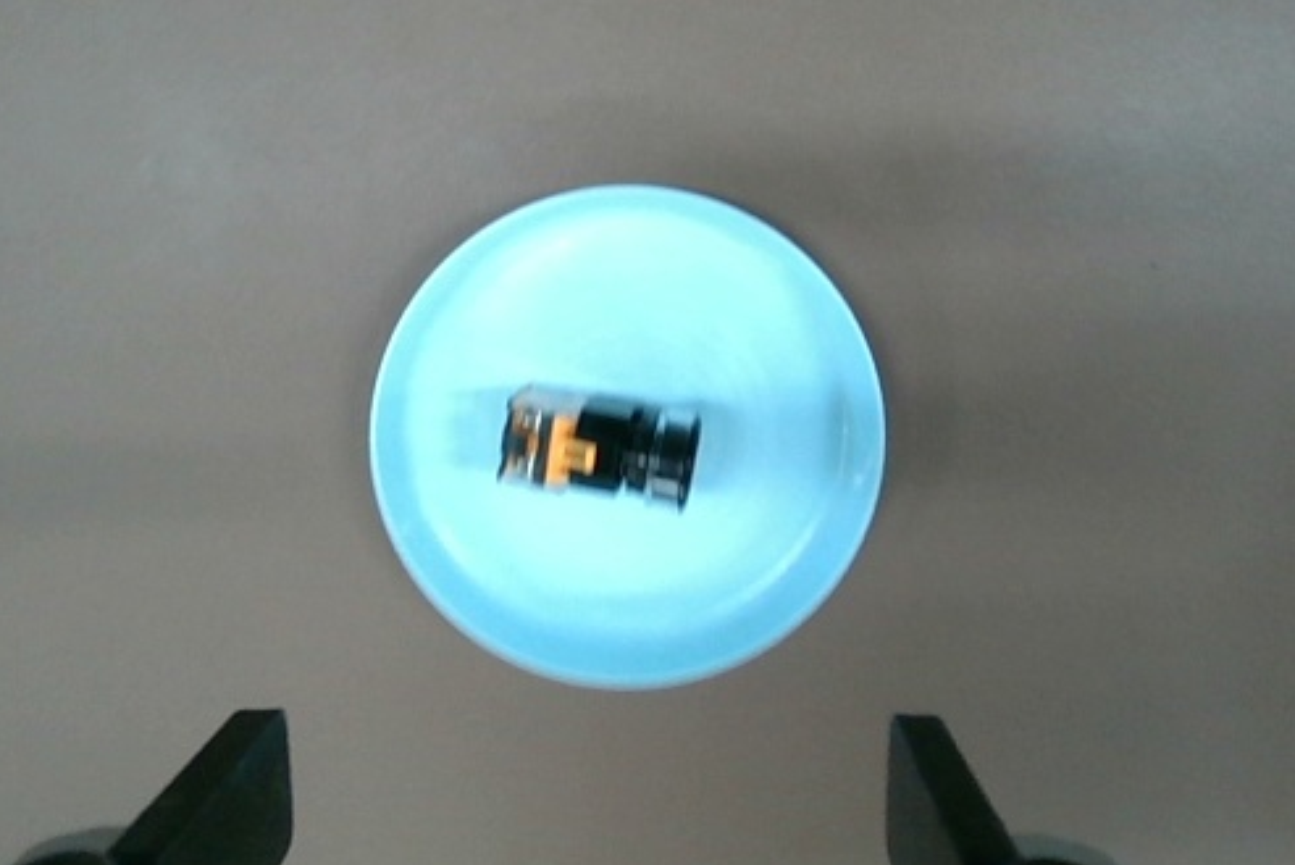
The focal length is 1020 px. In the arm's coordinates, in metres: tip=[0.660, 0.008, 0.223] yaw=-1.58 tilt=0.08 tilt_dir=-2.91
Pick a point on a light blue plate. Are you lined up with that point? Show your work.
Light blue plate: at (639, 293)
Where the gripper would land: (610, 475)
Error right in the image ≈ 0.011 m
Error up in the image ≈ 0.059 m
Image right, in the arm's axes = (cos(yaw), sin(yaw)) = (cos(-1.58), sin(-1.58)) = (-0.009, -1.000)
Image up, in the arm's axes = (-sin(yaw), cos(yaw)) = (1.000, -0.009)
Move = error right · image right + error up · image up = 0.011 · (-0.009, -1.000) + 0.059 · (1.000, -0.009) = (0.059, -0.012) m
Goal = tip + move = (0.660, 0.008) + (0.059, -0.012) = (0.719, -0.004) m
Length of the move = √(0.059² + (-0.012)²) = 0.060 m
Lined up (within 0.02 m)? 0.060 ≥ 0.02, so no
